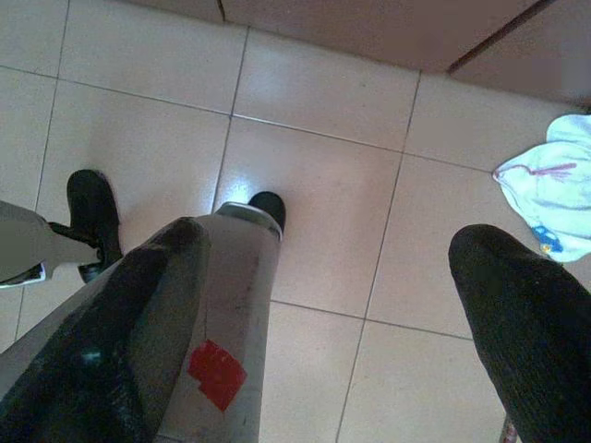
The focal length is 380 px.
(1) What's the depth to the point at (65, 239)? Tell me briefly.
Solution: Maybe 49.7 centimetres.
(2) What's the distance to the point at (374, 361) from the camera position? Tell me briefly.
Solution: It's 68.7 centimetres away.
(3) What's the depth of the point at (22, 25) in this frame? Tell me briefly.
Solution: The depth is 59.5 centimetres.
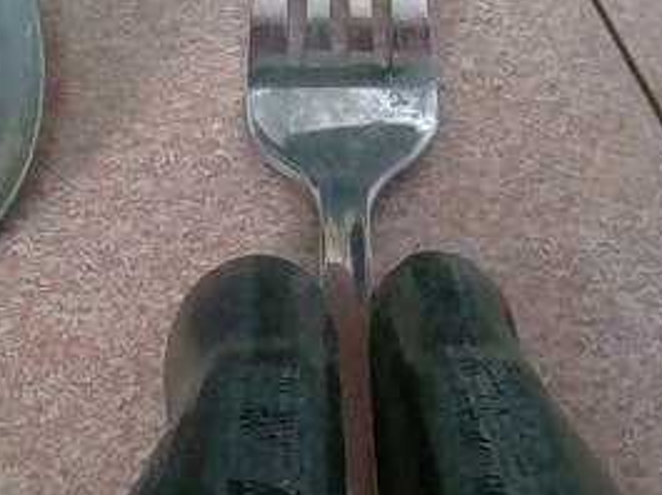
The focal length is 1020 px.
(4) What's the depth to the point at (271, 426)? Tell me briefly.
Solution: Maybe 7.3 centimetres.
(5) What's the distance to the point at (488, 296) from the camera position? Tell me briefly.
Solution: It's 10.2 centimetres away.
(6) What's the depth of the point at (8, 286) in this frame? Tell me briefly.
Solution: The depth is 11.1 centimetres.
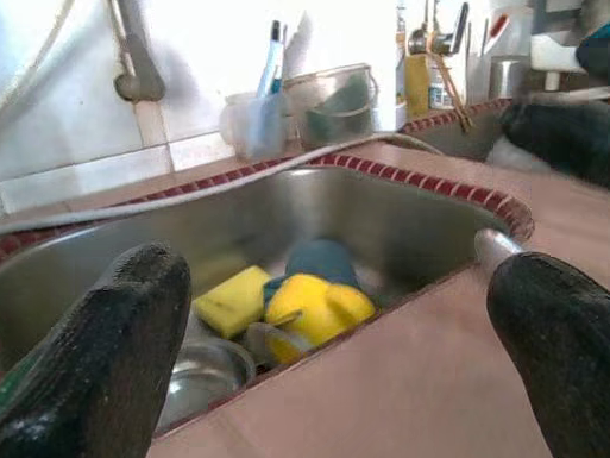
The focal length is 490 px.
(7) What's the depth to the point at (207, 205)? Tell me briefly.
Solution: Maybe 54.0 centimetres.
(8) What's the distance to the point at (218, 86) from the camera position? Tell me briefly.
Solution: It's 60.9 centimetres away.
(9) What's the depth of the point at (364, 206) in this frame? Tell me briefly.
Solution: The depth is 56.6 centimetres.
